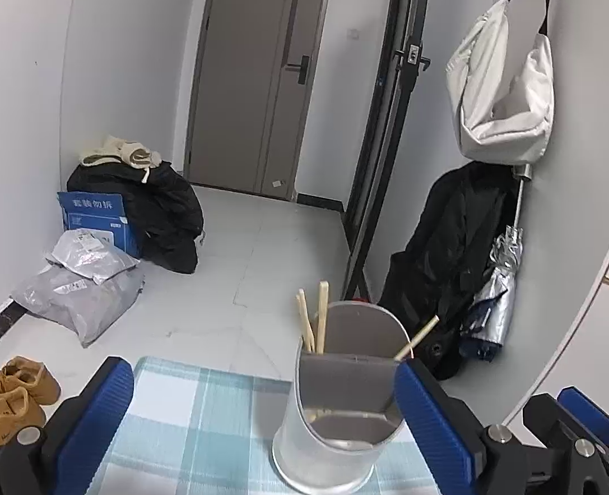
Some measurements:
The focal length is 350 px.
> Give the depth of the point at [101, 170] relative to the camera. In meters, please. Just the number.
1.110
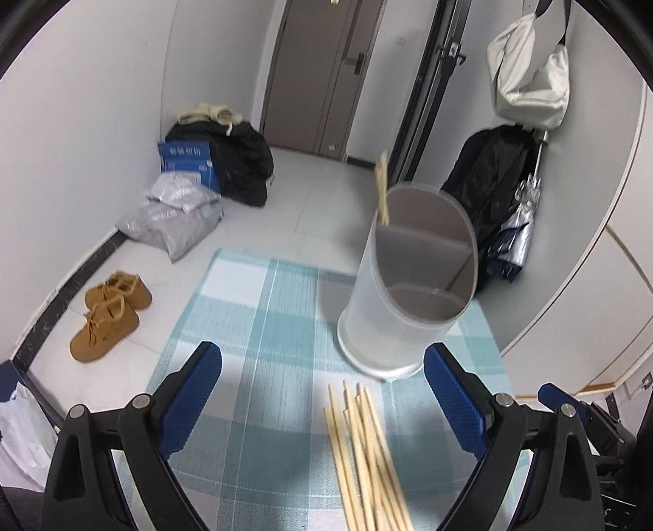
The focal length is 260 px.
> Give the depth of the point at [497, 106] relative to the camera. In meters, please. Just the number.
0.351
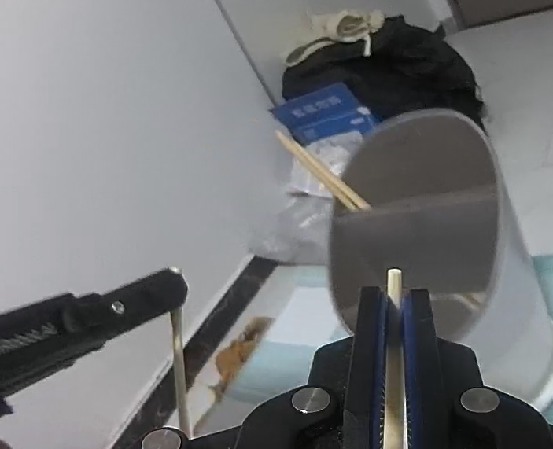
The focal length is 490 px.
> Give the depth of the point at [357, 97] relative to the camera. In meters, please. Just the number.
1.298
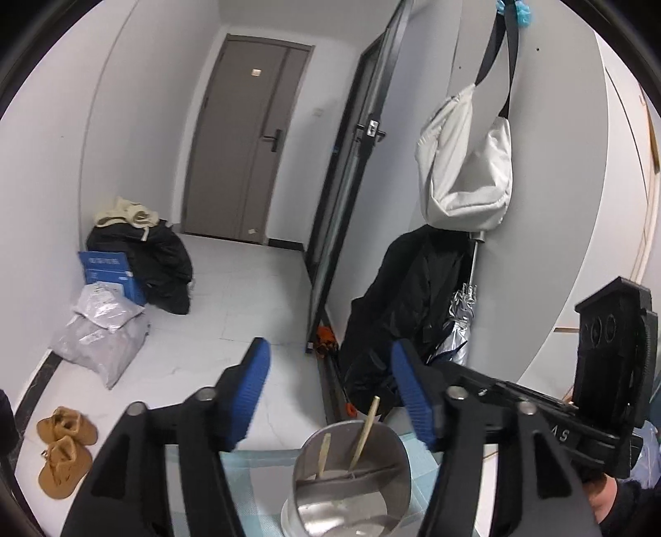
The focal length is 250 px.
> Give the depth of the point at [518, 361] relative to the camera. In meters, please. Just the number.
0.331
